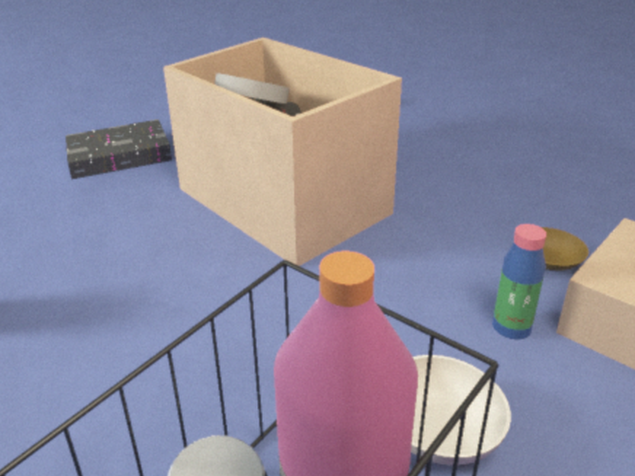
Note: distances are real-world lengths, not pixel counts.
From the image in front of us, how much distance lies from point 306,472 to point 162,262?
529mm

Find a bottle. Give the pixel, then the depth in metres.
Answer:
(342,441), 0.364 metres

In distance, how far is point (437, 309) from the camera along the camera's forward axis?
0.789m

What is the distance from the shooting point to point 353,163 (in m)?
0.847

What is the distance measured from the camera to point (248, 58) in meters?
1.006

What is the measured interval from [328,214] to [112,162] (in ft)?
1.507

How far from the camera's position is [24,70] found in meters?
1.575

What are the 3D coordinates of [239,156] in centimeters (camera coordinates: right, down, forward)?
(-11.0, -11.6, 84.9)

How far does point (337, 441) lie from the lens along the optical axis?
0.364 meters

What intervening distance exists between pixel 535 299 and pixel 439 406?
6.55 inches

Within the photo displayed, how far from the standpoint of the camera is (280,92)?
0.882 metres

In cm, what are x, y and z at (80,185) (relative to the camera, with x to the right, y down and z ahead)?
(-42.2, -9.3, 104.7)

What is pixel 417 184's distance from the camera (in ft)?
3.422

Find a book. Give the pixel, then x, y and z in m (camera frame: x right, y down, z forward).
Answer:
(117, 149), at (-0.370, -0.165, 1.089)

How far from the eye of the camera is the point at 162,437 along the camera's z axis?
24.60 inches
